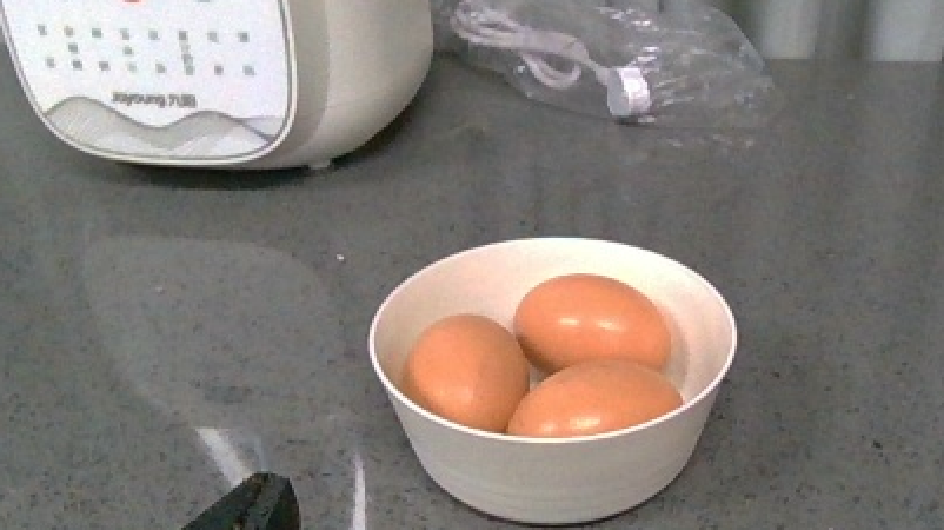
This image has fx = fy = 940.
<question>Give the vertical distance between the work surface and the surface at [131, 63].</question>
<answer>Roughly 3.0 inches</answer>
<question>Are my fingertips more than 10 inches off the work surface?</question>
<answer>No</answer>
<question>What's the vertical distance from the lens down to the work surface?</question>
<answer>Roughly 8.3 inches</answer>
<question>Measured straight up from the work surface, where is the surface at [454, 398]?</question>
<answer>Roughly 1.4 inches</answer>
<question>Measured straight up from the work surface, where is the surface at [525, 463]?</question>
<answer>Roughly 1.4 inches</answer>
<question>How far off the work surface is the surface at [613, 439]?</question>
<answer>Roughly 1.7 inches</answer>
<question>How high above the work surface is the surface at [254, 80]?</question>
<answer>Roughly 2.6 inches</answer>
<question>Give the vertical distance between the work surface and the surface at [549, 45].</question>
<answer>Roughly 1.1 inches</answer>
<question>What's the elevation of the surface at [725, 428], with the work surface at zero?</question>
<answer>Roughly 0.0 inches</answer>
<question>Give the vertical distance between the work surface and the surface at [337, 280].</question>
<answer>Roughly 0.0 inches</answer>
